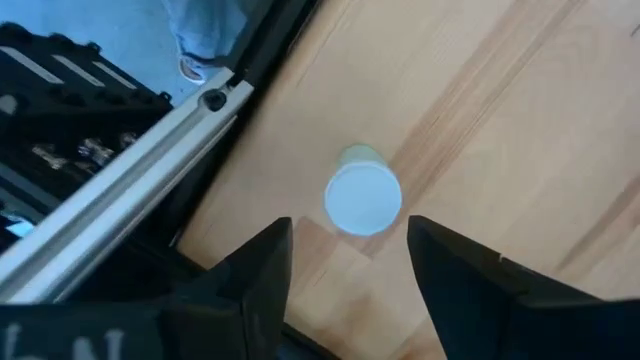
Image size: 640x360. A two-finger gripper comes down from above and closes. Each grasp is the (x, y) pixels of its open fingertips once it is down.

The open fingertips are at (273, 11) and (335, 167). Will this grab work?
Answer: No

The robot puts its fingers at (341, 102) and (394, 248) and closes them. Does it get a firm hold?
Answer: Yes

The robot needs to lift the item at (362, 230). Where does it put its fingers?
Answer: [[306, 178], [421, 181]]

